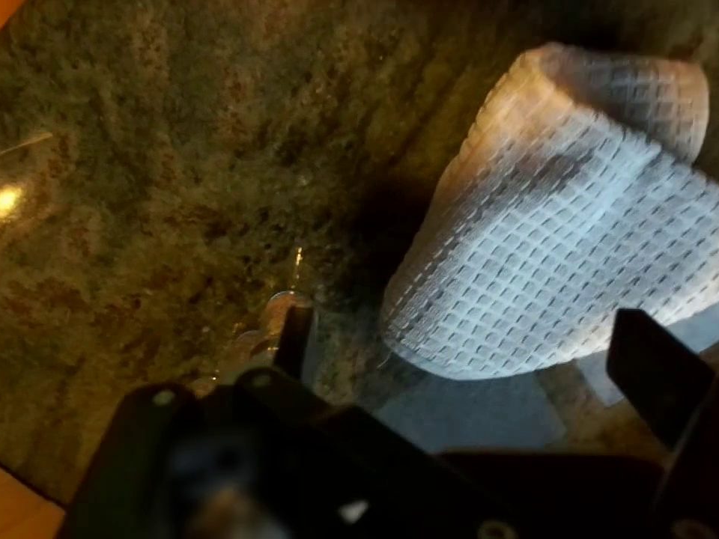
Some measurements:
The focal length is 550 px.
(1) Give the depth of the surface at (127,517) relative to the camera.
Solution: 7.9 centimetres.
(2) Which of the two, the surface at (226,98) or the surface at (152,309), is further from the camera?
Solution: The surface at (152,309).
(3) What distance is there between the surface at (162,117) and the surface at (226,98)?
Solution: 4.8 centimetres.
